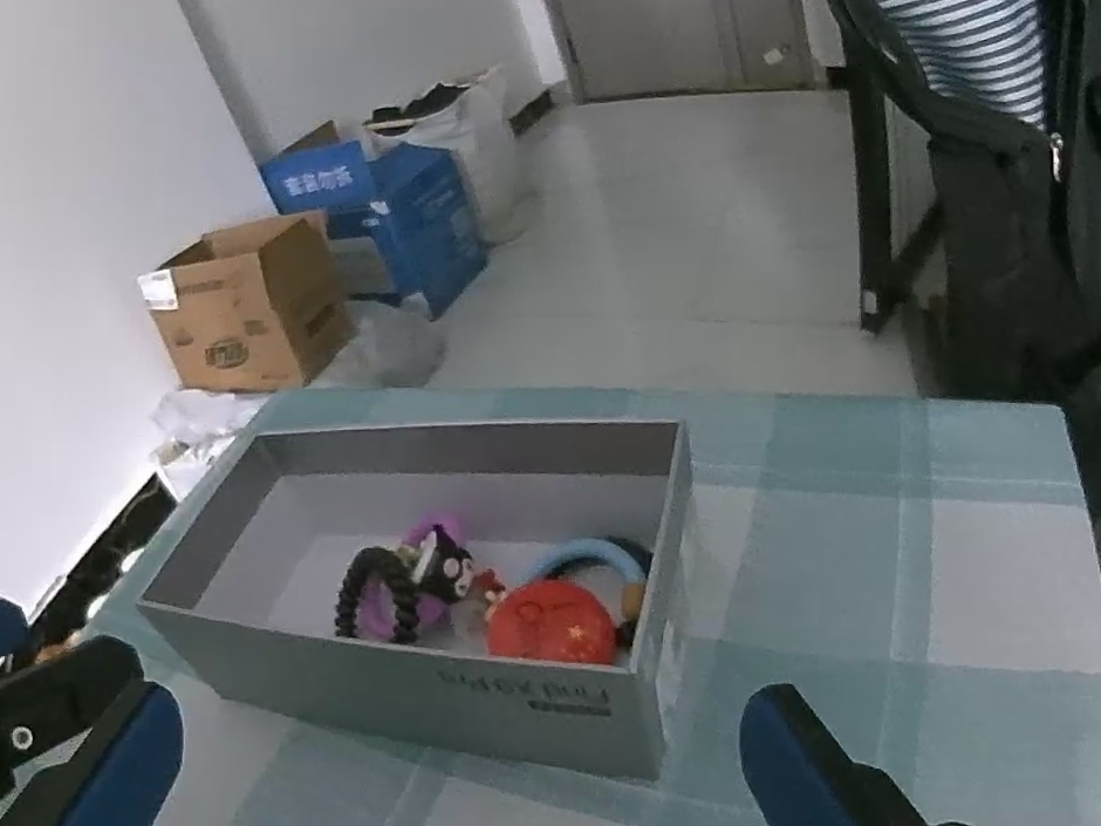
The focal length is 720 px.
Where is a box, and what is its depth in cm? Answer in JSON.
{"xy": [246, 589], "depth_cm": 29.6}
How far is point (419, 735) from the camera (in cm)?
23.1
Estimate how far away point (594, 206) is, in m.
1.55
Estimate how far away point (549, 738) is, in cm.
20.0
